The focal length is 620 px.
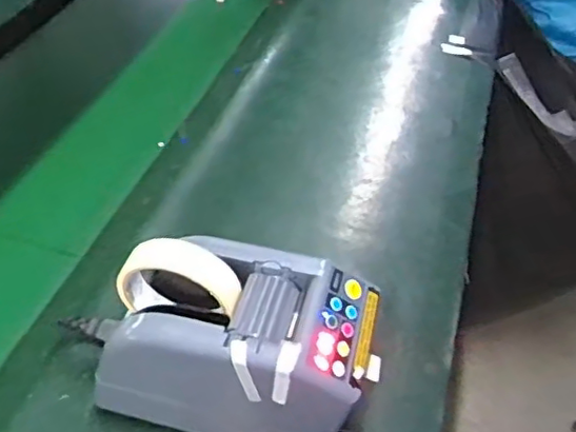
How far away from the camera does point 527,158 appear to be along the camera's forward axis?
1132 mm

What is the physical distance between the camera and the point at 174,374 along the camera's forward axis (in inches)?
19.39

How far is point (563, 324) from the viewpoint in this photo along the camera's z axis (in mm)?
1380

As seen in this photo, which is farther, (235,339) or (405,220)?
(405,220)

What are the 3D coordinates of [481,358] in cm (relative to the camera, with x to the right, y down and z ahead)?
(42.6, 31.3, 135.9)

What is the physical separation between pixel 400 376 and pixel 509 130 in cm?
65.8

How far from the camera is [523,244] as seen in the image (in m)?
1.29

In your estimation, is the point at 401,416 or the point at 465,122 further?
the point at 465,122

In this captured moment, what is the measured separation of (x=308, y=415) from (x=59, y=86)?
749 mm

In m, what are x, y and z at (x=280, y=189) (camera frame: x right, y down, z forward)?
(-0.008, -0.032, 0.738)

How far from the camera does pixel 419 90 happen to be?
92.4 centimetres

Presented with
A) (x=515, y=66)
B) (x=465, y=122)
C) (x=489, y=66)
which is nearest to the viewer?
(x=465, y=122)

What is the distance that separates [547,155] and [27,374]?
2.988 ft

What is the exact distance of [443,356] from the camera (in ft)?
2.03

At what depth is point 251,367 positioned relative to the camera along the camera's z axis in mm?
453

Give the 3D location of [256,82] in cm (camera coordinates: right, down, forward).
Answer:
(-4.3, -18.2, 85.1)

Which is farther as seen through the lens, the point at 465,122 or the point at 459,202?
the point at 465,122

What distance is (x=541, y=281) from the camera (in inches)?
52.55

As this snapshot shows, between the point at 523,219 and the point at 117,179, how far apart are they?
841 mm

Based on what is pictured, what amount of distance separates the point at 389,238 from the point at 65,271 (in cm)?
34.8

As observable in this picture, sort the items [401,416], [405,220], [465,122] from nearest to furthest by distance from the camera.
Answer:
1. [401,416]
2. [405,220]
3. [465,122]

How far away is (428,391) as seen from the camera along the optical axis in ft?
1.94

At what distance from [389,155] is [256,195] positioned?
0.21 m
